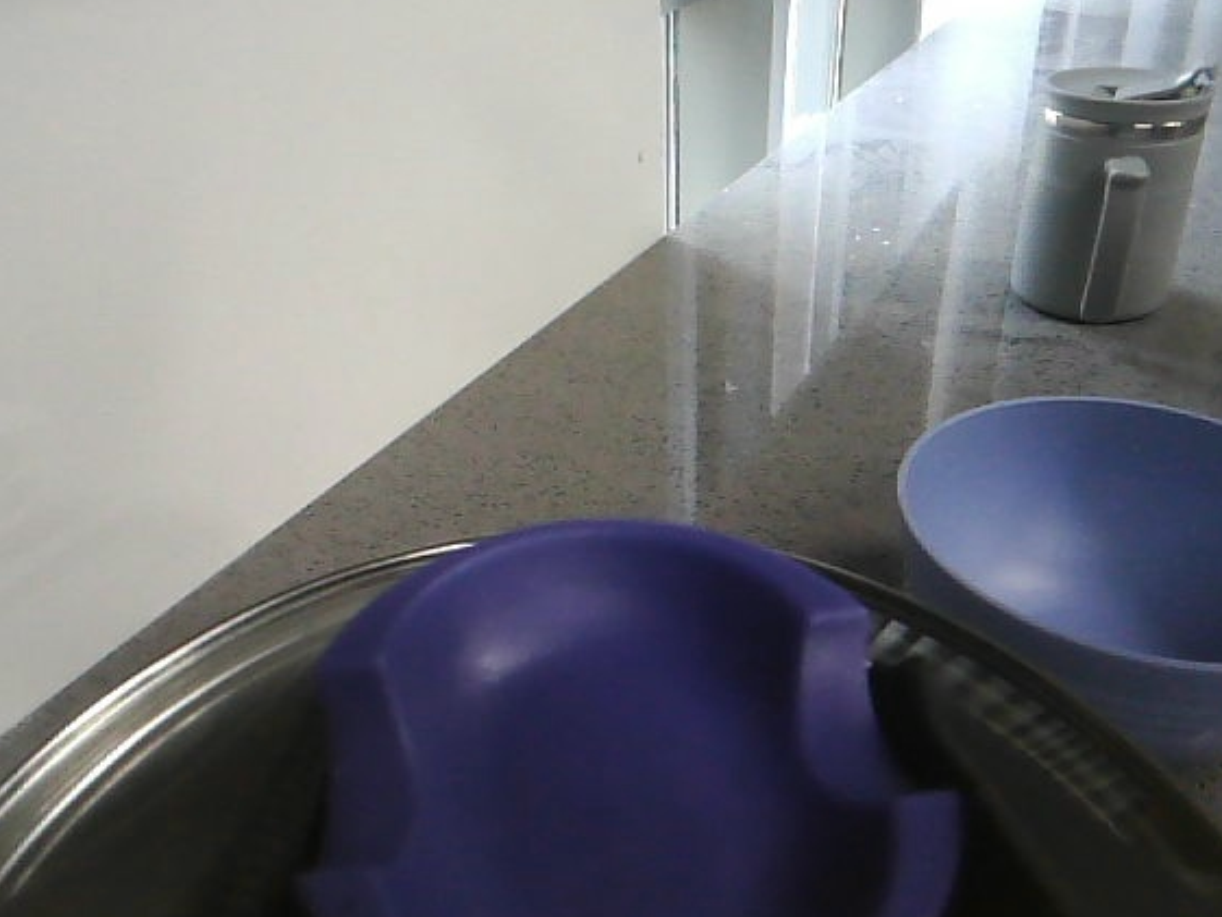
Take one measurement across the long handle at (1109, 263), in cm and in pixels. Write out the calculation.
True size ≈ 9.4 cm
Edge pixels: (1099, 321), (1129, 157)
Size in pixels = √((1129 - 1099)² + (321 - 157)²) = 167 px
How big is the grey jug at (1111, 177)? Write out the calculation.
True size ≈ 14.5 cm
Edge pixels: (1082, 321), (1134, 68)
Size in pixels = √((1134 - 1082)² + (321 - 68)²) = 258 px
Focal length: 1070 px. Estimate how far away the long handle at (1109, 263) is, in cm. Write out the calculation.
Depth = focal length · true size / size in pixels = 1070 · 9.4 / 167 = 60.2 cm
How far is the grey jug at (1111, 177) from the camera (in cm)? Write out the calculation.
Depth = focal length · true size / size in pixels = 1070 · 14.5 / 258 = 60.1 cm
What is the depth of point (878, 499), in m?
0.470
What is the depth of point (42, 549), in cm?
36.4
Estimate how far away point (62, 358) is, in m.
0.354
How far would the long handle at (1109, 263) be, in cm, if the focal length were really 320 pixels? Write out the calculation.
Depth = focal length · true size / size in pixels = 320 · 9.4 / 167 = 18.0 cm
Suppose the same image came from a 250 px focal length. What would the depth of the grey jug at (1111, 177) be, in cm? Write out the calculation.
Depth = focal length · true size / size in pixels = 250 · 14.5 / 258 = 14.1 cm
